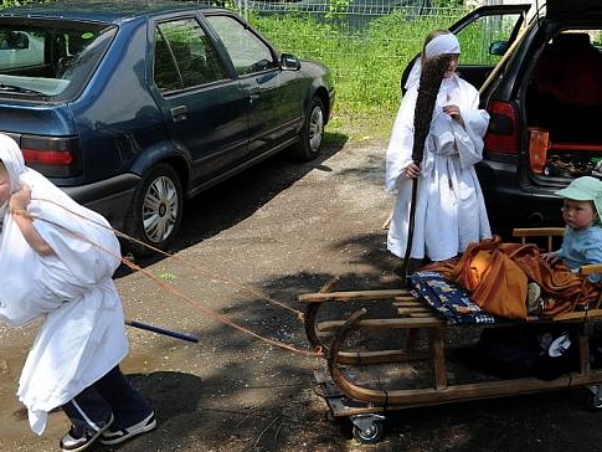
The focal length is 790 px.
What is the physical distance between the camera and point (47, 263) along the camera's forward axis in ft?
10.4

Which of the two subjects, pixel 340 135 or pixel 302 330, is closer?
pixel 302 330

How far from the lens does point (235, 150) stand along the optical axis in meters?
6.58

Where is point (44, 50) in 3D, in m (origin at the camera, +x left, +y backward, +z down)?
(1.78, -5.56, -1.21)

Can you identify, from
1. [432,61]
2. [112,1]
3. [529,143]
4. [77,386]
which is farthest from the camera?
[112,1]

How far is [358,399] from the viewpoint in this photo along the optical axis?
3.38m

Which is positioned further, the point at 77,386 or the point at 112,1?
the point at 112,1

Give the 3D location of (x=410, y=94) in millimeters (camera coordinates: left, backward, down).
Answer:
(-637, -4617, -762)

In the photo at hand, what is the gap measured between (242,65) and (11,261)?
4.04 metres

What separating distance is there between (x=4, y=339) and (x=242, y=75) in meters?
3.19

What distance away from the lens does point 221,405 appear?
3.83 metres

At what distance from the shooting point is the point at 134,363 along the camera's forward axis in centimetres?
428

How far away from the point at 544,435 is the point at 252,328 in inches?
70.6

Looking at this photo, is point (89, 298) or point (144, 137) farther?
point (144, 137)

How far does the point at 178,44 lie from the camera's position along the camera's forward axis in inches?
238

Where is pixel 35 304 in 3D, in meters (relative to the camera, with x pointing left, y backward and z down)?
(1.07, -3.21, 0.32)

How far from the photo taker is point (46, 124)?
15.9 feet

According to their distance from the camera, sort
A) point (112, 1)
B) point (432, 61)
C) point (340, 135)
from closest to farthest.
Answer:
point (432, 61), point (112, 1), point (340, 135)

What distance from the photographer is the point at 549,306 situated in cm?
343

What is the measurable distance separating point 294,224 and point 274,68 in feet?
5.59

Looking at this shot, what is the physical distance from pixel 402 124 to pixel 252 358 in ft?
5.20

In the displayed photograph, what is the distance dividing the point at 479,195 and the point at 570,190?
1142mm

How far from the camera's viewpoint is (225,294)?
5.11 m
